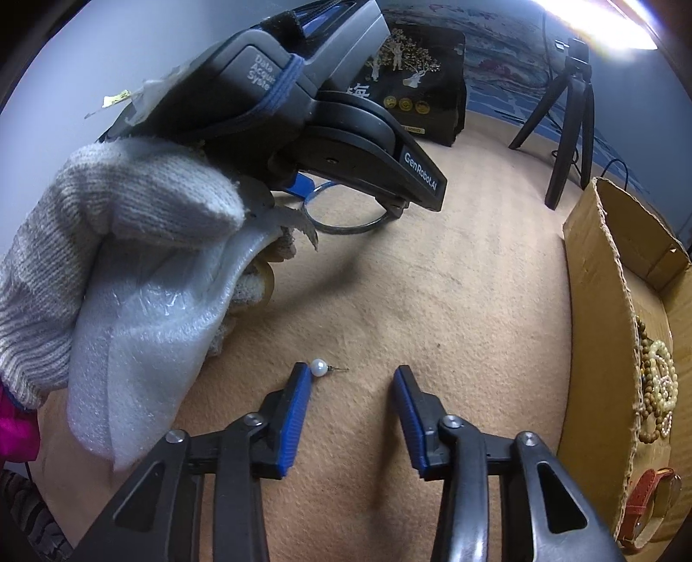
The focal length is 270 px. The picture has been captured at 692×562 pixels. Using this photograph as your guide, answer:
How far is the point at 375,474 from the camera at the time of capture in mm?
100

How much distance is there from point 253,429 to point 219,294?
4.4cm

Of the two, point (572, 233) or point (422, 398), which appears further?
point (572, 233)

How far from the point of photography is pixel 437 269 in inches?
6.23

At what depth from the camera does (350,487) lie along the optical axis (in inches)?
3.85

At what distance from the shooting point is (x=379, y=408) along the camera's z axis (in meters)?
0.117

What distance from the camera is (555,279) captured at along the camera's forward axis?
149 millimetres

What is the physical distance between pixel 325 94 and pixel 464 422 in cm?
11.1

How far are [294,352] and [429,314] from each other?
75 millimetres

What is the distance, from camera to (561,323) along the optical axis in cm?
13.1

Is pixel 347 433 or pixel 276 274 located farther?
pixel 276 274

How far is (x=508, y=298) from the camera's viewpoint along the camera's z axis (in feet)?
0.473

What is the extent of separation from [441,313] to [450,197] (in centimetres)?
11.4

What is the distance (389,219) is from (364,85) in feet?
0.691

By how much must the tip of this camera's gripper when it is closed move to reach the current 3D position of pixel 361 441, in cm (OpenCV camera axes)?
(0.5, 2.8, -2.0)

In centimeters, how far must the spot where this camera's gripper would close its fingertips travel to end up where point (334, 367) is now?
0.9

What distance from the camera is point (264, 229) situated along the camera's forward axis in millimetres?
87

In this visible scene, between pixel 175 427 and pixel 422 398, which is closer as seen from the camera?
pixel 422 398

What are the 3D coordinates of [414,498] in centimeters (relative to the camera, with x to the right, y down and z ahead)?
(2.9, 8.9, 9.3)

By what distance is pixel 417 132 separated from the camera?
0.265m

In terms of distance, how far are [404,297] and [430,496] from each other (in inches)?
4.20

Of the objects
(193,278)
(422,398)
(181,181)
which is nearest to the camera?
(181,181)

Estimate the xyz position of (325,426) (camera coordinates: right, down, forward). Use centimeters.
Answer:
(-1.1, 5.9, 11.4)

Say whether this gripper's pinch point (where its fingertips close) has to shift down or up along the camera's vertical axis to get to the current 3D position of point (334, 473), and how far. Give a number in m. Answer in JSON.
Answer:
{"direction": "down", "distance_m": 0.042}

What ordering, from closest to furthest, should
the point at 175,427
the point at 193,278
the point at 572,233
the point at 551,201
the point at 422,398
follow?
the point at 193,278 < the point at 422,398 < the point at 175,427 < the point at 572,233 < the point at 551,201

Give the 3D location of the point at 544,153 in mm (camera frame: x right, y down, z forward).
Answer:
(290, -218, 267)

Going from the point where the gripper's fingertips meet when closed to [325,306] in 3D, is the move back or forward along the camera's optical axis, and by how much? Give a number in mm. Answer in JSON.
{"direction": "forward", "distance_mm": 20}
